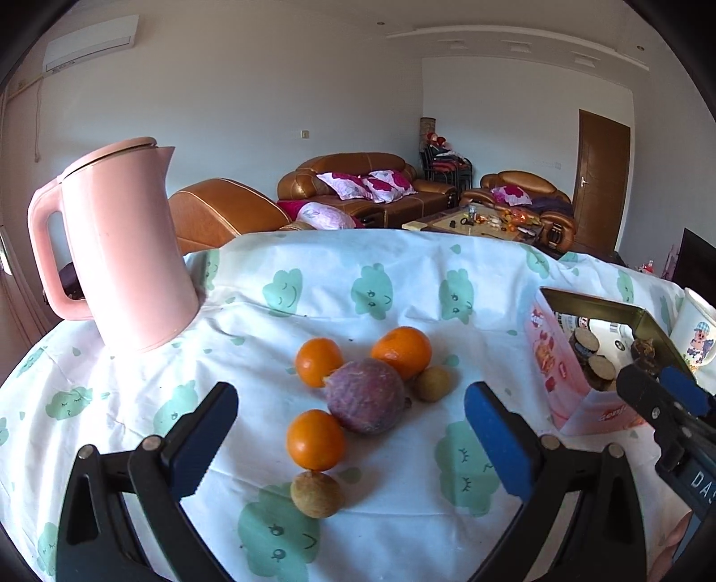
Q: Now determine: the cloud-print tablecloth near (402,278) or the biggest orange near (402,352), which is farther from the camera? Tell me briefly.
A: That's the cloud-print tablecloth.
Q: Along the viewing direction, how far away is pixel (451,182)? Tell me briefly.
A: 349.8 cm or so.
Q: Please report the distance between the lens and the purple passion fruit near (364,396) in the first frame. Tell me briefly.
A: The depth is 14.6 cm.
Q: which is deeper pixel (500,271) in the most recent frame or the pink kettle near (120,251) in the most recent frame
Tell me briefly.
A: Pixel (500,271) in the most recent frame sits farther back.
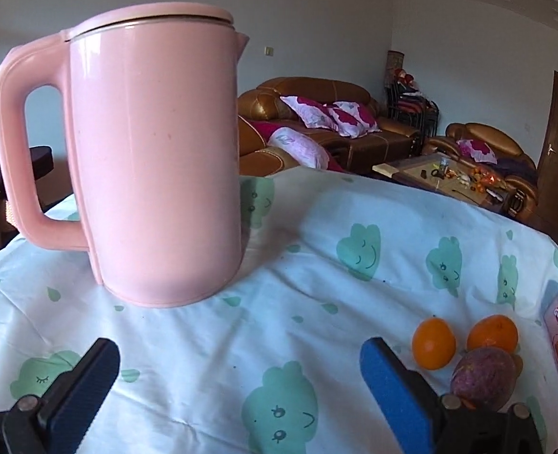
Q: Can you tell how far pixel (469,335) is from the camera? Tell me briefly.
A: 19.1 cm.
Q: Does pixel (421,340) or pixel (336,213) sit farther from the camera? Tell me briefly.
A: That's pixel (336,213).
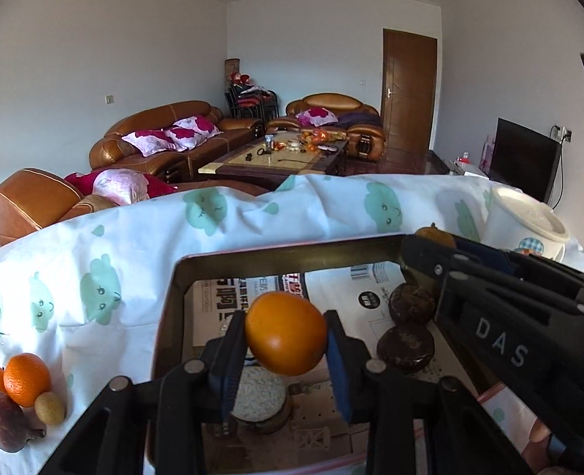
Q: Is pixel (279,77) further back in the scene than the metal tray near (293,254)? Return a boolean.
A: true
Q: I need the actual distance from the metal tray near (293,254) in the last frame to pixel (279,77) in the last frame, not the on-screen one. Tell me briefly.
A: Looks like 439.8 cm.
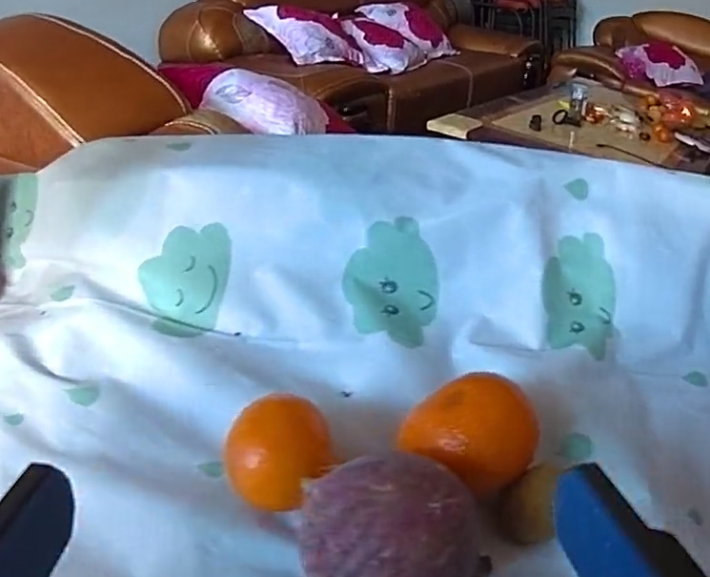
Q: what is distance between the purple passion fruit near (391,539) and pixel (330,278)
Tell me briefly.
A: Roughly 15.7 cm.
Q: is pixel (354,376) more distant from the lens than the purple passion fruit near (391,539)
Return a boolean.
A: true
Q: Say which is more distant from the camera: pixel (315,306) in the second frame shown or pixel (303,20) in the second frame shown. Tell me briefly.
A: Pixel (303,20) in the second frame shown is further away.
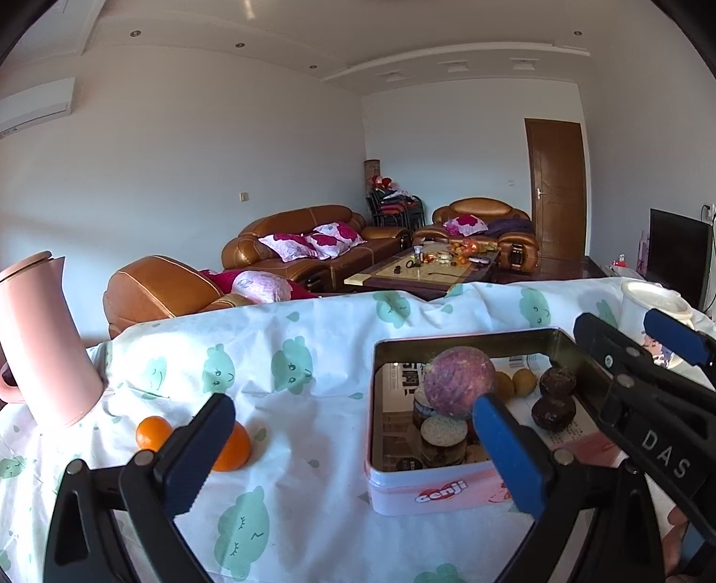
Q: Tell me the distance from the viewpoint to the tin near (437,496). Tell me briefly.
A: About 13.0 cm from the camera.
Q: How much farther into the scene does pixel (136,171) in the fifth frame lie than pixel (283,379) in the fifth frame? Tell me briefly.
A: 138.8 cm behind.
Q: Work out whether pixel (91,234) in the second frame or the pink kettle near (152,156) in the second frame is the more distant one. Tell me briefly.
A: Pixel (91,234) in the second frame is the farther one.
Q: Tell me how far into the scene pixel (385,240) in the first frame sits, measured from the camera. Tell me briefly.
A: About 30.2 cm from the camera.
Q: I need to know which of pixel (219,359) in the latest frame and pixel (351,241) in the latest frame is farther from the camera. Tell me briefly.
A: Pixel (351,241) in the latest frame, by depth.
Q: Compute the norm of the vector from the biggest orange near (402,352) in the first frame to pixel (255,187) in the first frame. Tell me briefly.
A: They're about 252.9 cm apart.
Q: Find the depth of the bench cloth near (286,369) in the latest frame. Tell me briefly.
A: Looks like 28.5 cm.
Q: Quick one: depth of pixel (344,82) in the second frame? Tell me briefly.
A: It's roughly 306.3 cm from the lens.
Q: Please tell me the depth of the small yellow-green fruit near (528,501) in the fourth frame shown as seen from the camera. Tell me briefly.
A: 16.7 cm from the camera.
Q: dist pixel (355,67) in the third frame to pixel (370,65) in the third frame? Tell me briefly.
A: About 25.3 cm apart.
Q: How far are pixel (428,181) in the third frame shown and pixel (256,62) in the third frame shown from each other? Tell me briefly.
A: roughly 447.3 cm
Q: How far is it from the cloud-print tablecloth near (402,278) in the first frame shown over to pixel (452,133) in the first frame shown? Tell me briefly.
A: Best guess: 456.8 cm.
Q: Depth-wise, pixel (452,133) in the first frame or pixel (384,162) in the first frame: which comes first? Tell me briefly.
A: The closer one is pixel (384,162) in the first frame.
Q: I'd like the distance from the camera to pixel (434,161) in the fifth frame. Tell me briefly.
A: Its depth is about 400.6 cm.
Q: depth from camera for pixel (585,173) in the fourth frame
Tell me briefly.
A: It's 28.2 cm away.
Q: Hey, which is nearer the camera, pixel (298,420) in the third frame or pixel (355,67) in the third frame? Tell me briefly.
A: Going with pixel (298,420) in the third frame.
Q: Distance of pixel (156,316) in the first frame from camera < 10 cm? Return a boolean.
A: false
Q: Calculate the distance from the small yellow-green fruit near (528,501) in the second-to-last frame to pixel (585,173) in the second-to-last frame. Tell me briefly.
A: 18.2 cm or so.
